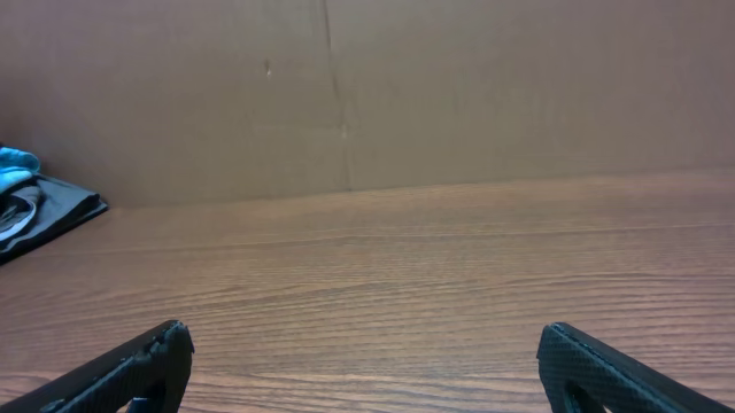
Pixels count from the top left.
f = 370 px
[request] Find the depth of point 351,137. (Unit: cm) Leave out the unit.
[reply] 60.2
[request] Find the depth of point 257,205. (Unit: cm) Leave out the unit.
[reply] 64.3
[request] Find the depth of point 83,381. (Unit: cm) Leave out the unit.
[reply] 6.2
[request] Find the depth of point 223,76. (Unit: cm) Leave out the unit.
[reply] 57.7
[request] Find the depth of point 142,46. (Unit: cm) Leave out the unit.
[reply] 56.8
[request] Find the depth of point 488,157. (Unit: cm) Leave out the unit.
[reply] 59.4
